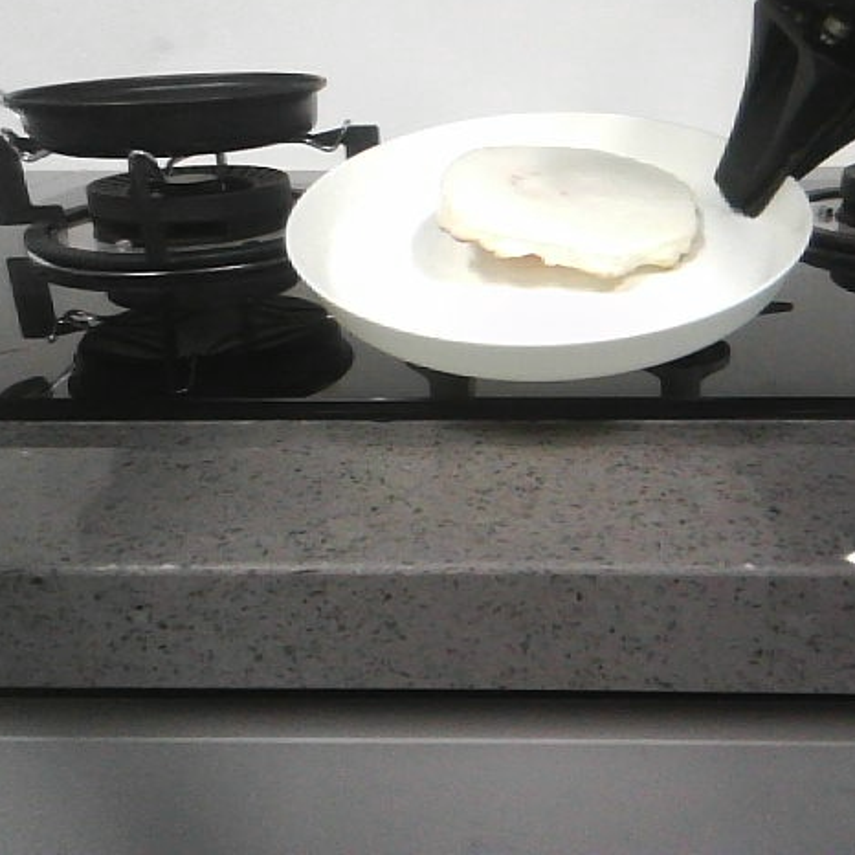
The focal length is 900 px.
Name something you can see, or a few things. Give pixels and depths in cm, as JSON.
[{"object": "black pan with green handle", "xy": [136, 114], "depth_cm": 42.9}, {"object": "fried egg", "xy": [604, 200], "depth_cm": 53.6}, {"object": "white round plate", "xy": [547, 246], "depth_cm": 29.7}]
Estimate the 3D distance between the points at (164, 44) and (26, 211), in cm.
31.6
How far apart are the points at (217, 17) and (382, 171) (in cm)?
48.2
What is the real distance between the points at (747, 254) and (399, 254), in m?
0.127
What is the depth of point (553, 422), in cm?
31.1
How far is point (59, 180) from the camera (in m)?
0.795
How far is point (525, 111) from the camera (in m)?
0.768
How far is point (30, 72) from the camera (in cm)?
76.7
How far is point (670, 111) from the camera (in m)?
0.765
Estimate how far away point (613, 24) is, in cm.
74.2
